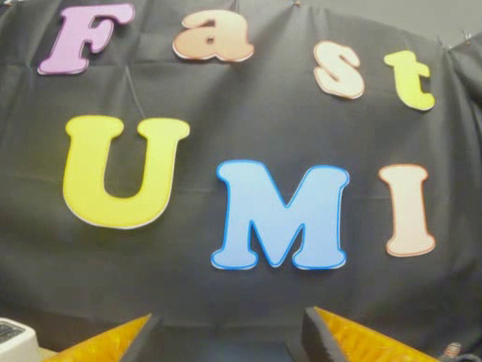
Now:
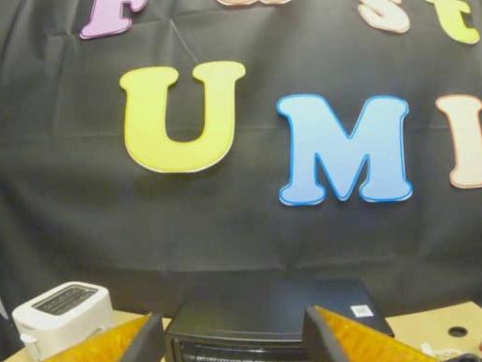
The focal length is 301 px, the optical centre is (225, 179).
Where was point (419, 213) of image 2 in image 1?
[352, 279]
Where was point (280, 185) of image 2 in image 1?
[212, 248]
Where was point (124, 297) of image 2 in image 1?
[50, 340]
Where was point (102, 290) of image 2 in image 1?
[29, 330]
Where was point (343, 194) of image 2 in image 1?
[275, 261]
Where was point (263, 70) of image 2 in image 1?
[208, 131]
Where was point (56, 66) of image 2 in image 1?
[10, 98]
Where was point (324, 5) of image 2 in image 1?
[281, 65]
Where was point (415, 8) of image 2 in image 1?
[373, 71]
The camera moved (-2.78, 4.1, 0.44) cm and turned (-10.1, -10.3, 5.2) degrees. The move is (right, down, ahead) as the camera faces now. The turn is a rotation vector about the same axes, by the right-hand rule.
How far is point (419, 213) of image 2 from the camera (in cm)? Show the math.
In image 1: (352, 279)
Lens distortion: too large to triangulate
Estimated depth ≈ 68.1 cm
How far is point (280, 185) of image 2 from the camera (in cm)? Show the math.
In image 1: (212, 248)
Lens distortion: too large to triangulate
Estimated depth ≈ 73.0 cm
